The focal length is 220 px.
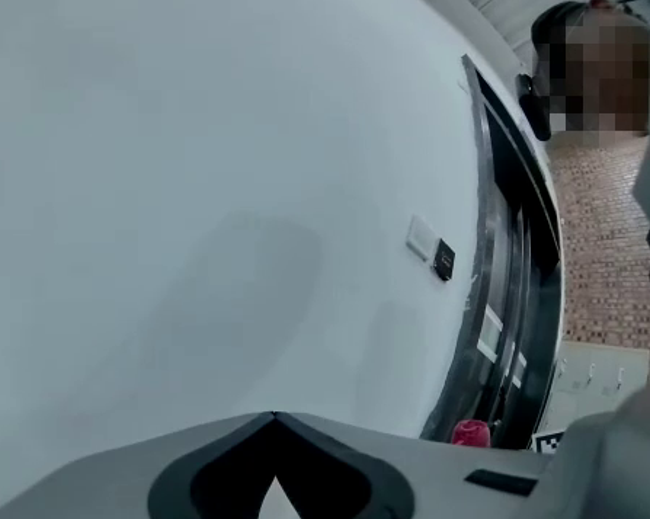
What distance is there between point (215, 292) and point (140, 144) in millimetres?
280

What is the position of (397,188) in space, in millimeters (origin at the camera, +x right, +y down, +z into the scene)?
(182, -177, 550)

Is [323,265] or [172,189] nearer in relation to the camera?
[172,189]

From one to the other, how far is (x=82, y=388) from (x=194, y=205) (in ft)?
1.103

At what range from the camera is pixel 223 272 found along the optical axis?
311mm

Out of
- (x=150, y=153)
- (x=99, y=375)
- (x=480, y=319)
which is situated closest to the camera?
(x=99, y=375)

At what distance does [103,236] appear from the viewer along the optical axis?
0.222m

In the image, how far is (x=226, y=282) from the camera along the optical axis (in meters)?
0.310

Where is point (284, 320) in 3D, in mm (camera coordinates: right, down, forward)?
(-65, 100, 348)

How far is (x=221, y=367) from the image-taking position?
27.8cm

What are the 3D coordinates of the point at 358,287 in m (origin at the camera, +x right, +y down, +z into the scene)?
(0.067, 0.054, 0.440)

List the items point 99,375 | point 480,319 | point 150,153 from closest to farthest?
point 99,375 → point 150,153 → point 480,319

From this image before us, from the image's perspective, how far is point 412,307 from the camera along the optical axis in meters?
0.510

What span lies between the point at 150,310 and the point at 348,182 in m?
0.439

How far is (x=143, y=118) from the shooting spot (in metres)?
0.269

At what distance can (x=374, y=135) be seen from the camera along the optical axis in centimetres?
54.2

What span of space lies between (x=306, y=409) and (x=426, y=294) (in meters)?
0.395

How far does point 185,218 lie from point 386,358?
0.468 m

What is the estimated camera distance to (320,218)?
1.379 feet

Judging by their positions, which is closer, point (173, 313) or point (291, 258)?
point (173, 313)

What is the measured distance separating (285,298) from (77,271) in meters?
0.332

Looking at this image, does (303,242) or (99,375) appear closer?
(99,375)

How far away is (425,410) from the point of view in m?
0.492
